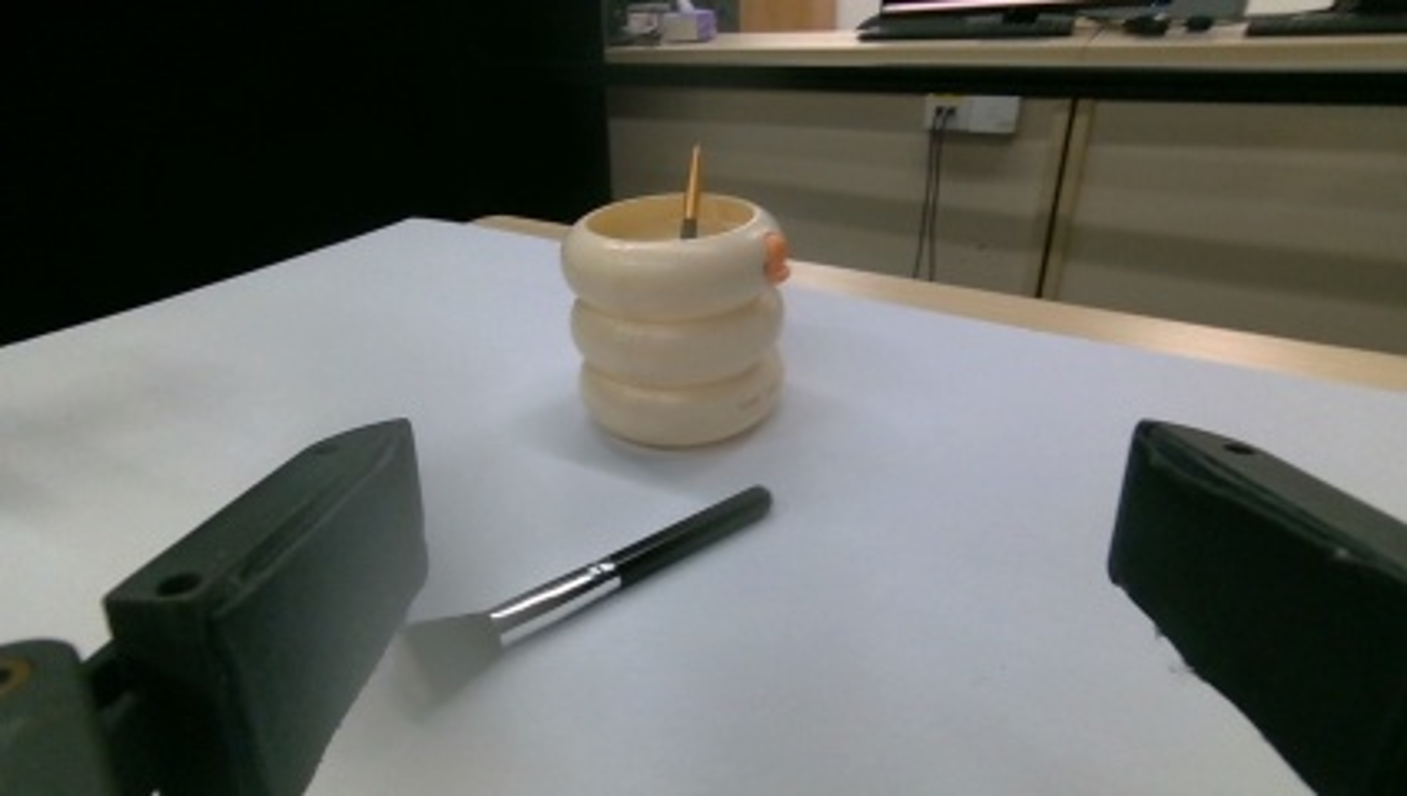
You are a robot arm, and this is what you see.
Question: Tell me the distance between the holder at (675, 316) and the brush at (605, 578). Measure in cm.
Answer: 11.1 cm

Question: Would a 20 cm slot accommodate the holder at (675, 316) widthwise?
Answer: yes

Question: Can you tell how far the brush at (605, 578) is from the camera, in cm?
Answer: 25.3 cm

